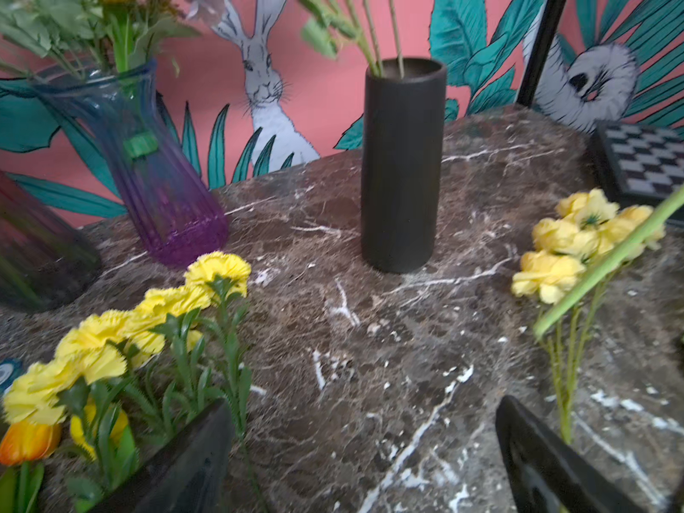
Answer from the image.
Of the spot at (98, 128) and the spot at (214, 63), the shallower in depth is the spot at (98, 128).
The yellow carnations @ (105, 329) is at a depth of 29.3 cm.
Depth comparison of the spot at (641, 42) and the spot at (575, 418): the farther is the spot at (641, 42).
